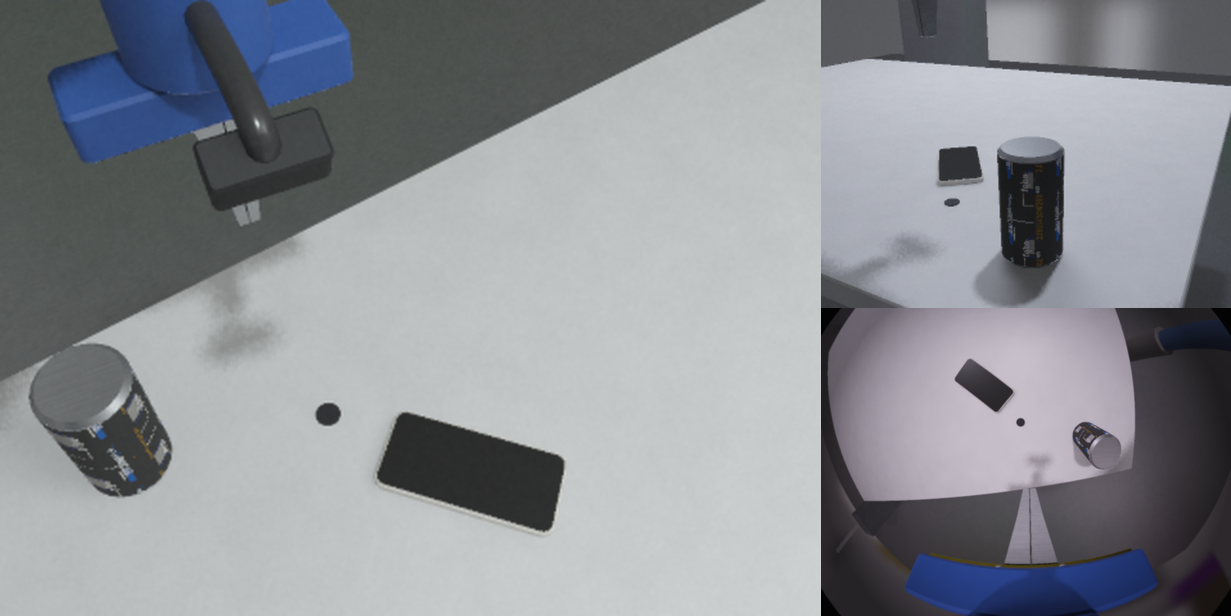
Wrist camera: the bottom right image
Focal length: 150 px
Must the jaws be moved left so they line up with the can? Reply YES or NO.
NO.
Must the jaws be moved left so they line up with the coin? Reply YES or NO.
YES.
Must the jaws be moved left so they line up with the phone? Reply YES or NO.
YES.
fingertips to the phone, forward component along the tool axis only? A rough figure will do.
218 millimetres.
From the fingertips, how far forward (along the gripper axis) is the can? A rough figure will do.
95 millimetres.
End effector frame, image vertical: up or down toward the phone?
Up.
How far in front of the end effector tip, along its axis, is the coin? A rough figure will do.
219 millimetres.
